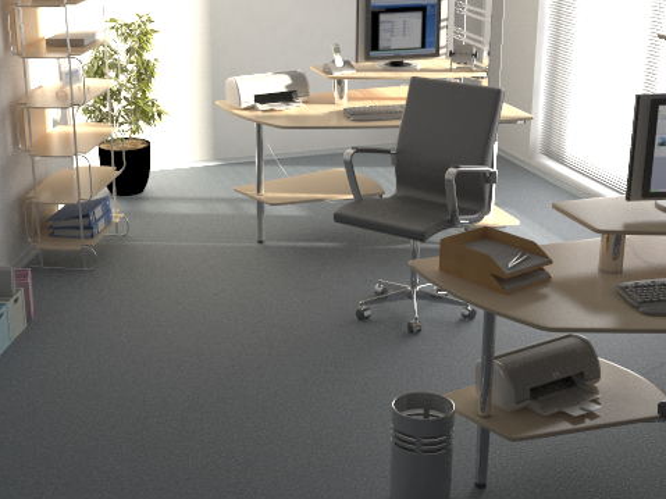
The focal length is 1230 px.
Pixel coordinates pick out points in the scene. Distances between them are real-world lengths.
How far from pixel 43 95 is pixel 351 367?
7.60 feet

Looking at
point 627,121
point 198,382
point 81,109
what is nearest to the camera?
point 198,382

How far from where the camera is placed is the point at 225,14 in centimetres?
814

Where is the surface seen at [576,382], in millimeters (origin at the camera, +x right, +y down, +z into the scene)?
(867, 479, 4470)

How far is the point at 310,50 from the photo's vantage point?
8408 millimetres

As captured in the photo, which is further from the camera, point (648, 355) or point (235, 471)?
point (648, 355)

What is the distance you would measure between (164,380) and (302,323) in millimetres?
852

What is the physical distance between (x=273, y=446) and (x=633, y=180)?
1.62 metres

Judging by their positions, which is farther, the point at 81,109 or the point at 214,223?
the point at 81,109

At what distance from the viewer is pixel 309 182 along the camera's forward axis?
22.9 feet

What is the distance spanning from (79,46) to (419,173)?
6.16ft

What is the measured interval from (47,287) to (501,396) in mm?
2800

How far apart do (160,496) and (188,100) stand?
441 cm

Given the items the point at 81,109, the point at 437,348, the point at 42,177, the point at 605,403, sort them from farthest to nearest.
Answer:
the point at 81,109, the point at 42,177, the point at 437,348, the point at 605,403

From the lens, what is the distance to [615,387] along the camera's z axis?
4.49 meters

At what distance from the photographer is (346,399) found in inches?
197

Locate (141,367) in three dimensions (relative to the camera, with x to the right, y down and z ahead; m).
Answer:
(-0.83, 0.51, 5.27)

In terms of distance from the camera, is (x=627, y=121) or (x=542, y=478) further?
(x=627, y=121)

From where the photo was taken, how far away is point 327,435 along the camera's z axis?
15.4 ft

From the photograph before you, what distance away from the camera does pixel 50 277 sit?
632 cm

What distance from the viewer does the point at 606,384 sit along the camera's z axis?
14.8 feet

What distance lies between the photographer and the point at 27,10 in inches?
247

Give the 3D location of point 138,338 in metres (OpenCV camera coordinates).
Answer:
(-0.89, 0.41, 5.57)
